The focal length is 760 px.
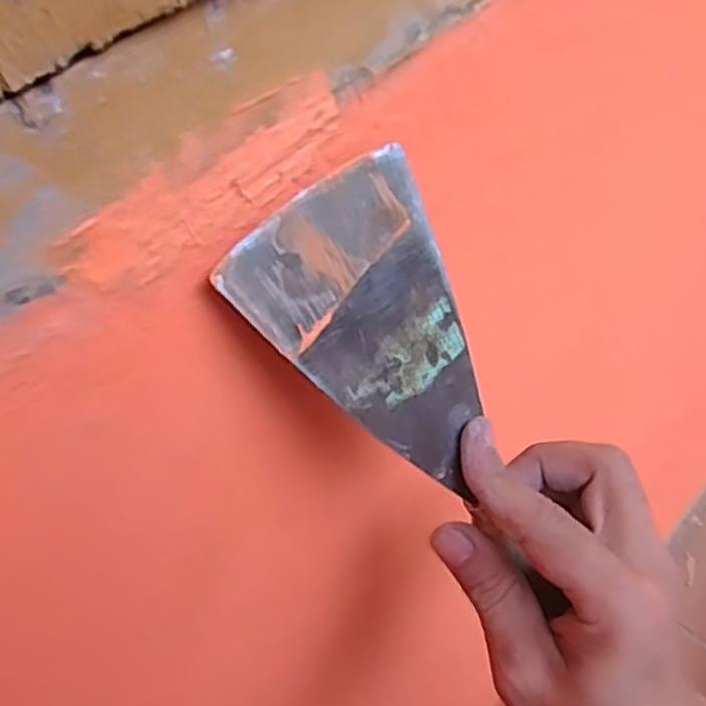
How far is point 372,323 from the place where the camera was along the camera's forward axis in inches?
9.45

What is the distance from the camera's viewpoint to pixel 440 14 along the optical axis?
240mm

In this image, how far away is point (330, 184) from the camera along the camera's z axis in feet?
0.759

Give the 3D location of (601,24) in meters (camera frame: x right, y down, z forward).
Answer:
(0.323, -0.414, 1.023)

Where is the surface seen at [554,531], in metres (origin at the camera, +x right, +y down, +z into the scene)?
(0.065, 0.058, 0.236)

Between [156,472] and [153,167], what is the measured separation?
0.088 meters

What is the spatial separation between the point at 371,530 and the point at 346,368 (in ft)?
0.387

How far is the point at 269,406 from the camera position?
0.253 m

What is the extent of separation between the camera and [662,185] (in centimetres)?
105.2

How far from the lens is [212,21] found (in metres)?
0.194

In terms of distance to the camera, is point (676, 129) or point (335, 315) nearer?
point (335, 315)

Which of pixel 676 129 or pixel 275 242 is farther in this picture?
pixel 676 129

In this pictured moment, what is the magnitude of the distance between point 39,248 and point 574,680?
19.0cm

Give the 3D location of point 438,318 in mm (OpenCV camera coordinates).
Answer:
(28, -10, 253)

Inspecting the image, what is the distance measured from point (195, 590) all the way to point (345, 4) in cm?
19.1

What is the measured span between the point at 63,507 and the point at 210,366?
5.8 cm

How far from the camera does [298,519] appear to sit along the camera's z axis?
0.953 feet

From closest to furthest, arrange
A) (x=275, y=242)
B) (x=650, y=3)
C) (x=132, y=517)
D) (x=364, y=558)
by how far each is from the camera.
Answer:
(x=275, y=242)
(x=132, y=517)
(x=364, y=558)
(x=650, y=3)

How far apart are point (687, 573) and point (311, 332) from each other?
0.720 m

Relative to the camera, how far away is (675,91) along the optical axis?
103.7cm

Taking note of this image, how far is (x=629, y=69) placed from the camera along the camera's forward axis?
1.038 meters

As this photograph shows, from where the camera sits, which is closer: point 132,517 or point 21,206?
point 21,206

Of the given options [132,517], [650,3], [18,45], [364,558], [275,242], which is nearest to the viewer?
[18,45]
